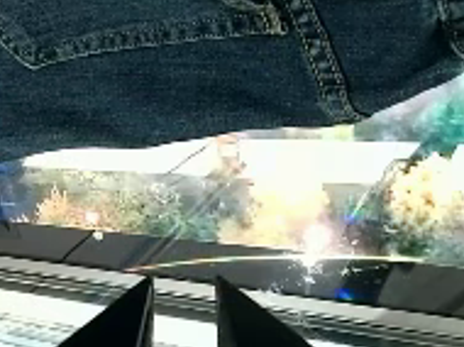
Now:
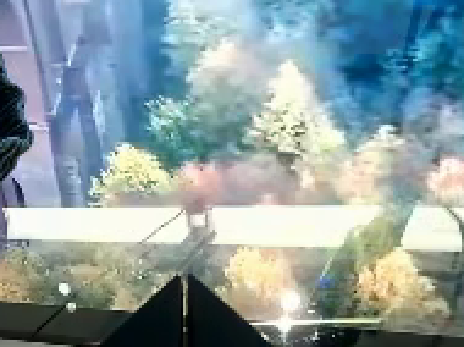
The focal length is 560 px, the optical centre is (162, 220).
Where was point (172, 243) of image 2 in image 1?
[200, 174]
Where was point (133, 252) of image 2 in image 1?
[160, 182]
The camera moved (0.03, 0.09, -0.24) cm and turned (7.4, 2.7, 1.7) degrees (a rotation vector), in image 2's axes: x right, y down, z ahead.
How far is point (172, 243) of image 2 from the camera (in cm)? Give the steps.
Same point in image 1: (200, 174)
Lens distortion: small
Corrected for the turn = (200, 174) rotated by (-7.4, -2.7, -1.7) degrees = (173, 246)
Disparity in y = 246 − 243 = 3 px, too small to triangulate
Depth by eye ≈ 34.8 cm
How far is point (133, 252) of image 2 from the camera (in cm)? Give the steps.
Same point in image 1: (160, 182)
Lens distortion: small
Corrected for the turn = (160, 182) rotated by (-7.4, -2.7, -1.7) degrees = (134, 255)
Disparity in y = 255 − 252 = 3 px, too small to triangulate
Depth by eye ≈ 36.4 cm
